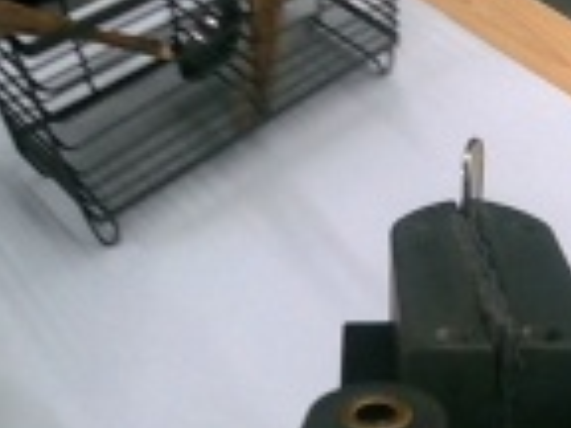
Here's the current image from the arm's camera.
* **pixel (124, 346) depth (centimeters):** 40
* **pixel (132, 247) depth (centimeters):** 44
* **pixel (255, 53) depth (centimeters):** 44
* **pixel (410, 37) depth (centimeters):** 53
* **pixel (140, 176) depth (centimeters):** 46
